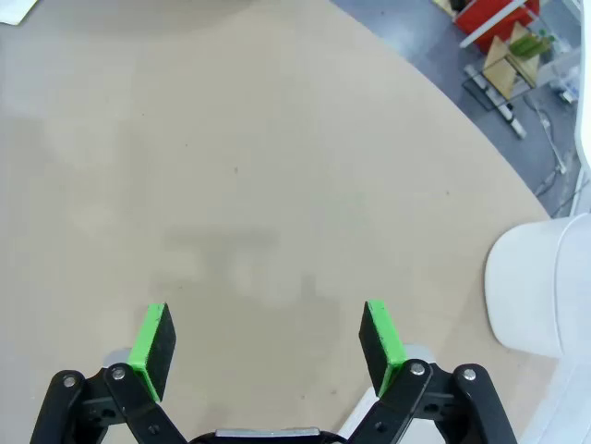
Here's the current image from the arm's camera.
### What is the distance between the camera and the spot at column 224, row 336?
Roughly 23.7 cm from the viewpoint.

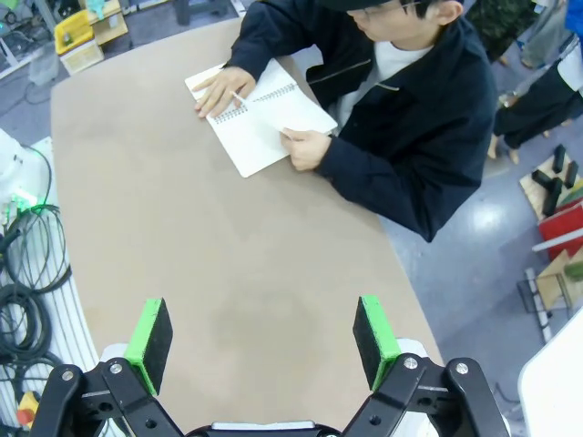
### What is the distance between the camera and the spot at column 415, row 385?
Roughly 8.3 cm from the viewpoint.

